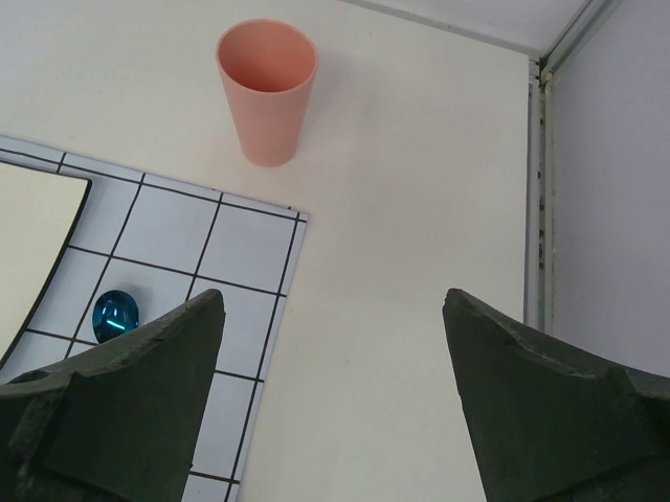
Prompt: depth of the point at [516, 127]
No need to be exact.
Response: 54 centimetres.

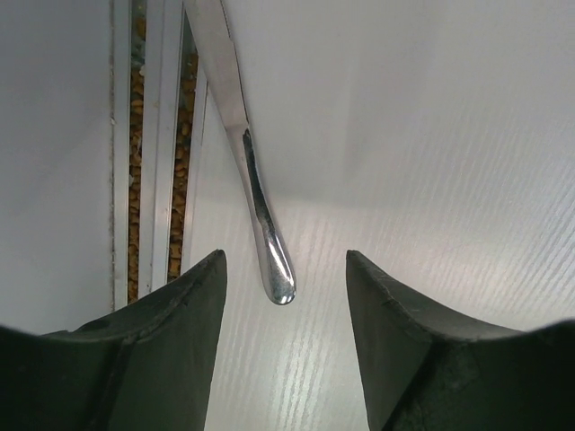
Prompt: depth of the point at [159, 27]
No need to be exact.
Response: 19 centimetres.

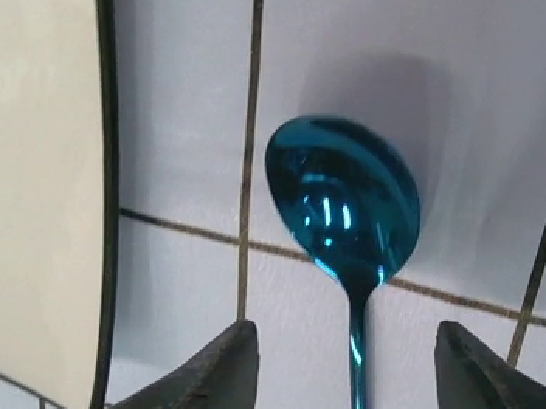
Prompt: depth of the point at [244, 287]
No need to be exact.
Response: 19 centimetres.

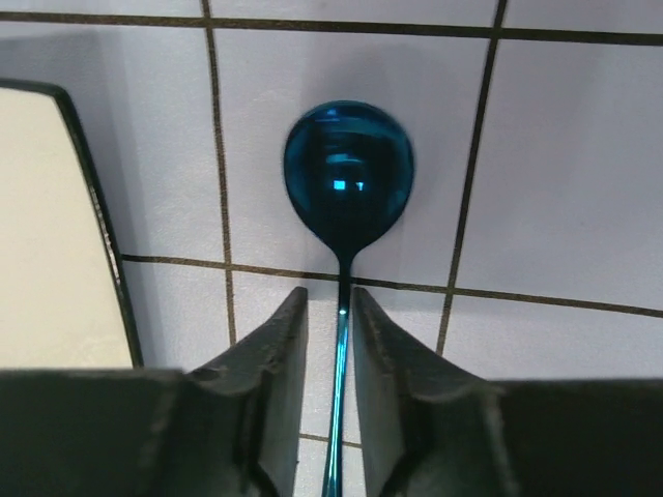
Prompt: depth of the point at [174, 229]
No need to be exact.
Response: 15 centimetres.

